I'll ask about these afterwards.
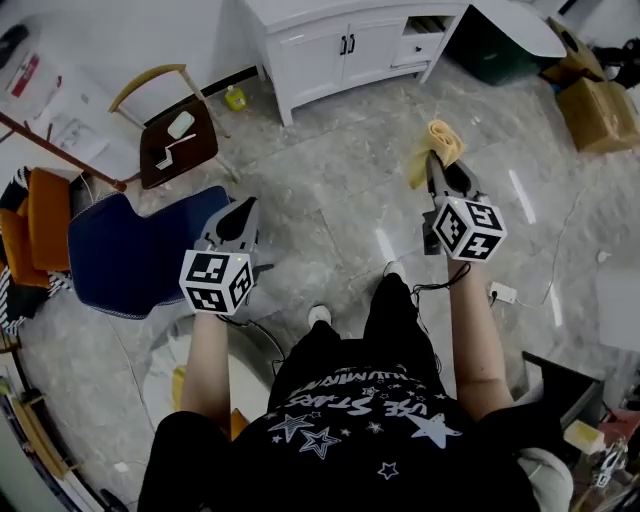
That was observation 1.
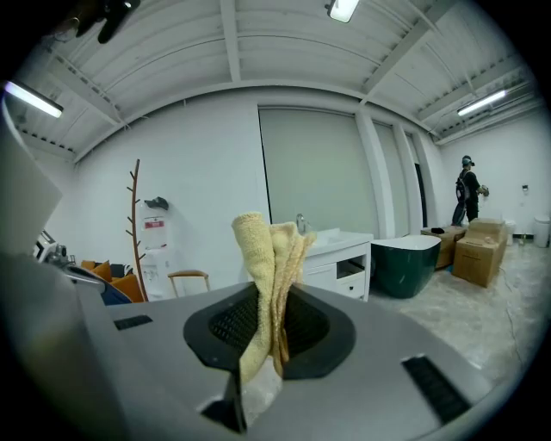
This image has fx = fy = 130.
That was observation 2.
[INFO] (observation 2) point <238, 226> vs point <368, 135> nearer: point <238, 226>
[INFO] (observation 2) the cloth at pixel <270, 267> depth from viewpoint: 0.3 feet
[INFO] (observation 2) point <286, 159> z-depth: 4.9 feet
